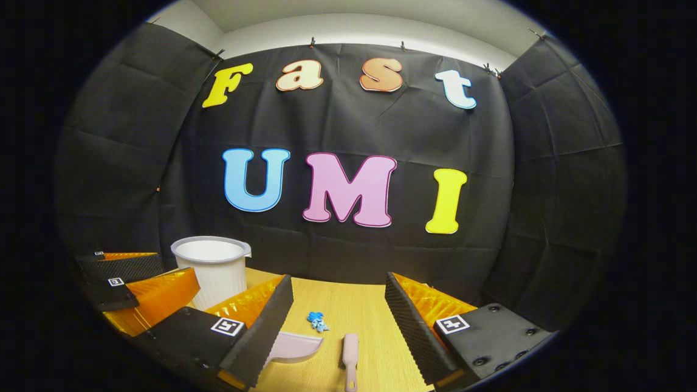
Query: ok so the spot at pixel [429, 249] and the tabletop at pixel [366, 310], which one is further away from the camera in this shot
Result: The spot at pixel [429, 249]
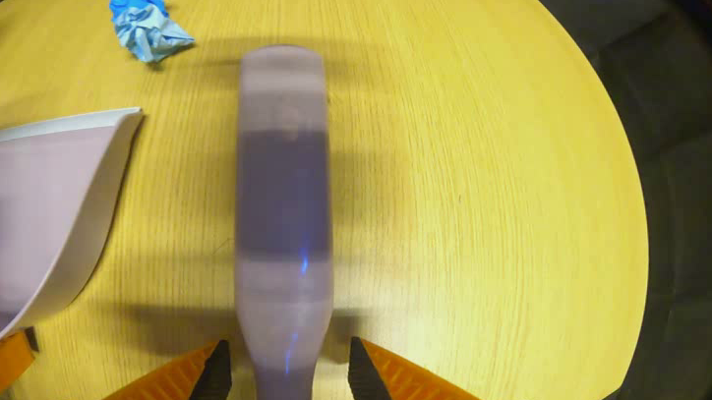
Query: ok so the dustpan at pixel [17, 224] and the spot at pixel [71, 85], which one is further away from the camera in this shot
Result: The spot at pixel [71, 85]
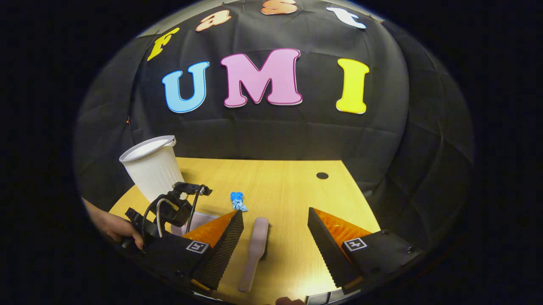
Query: ok so the wooden desktop at pixel [280, 178] and the spot at pixel [371, 230], which one is further away from the camera in this shot
Result: The wooden desktop at pixel [280, 178]
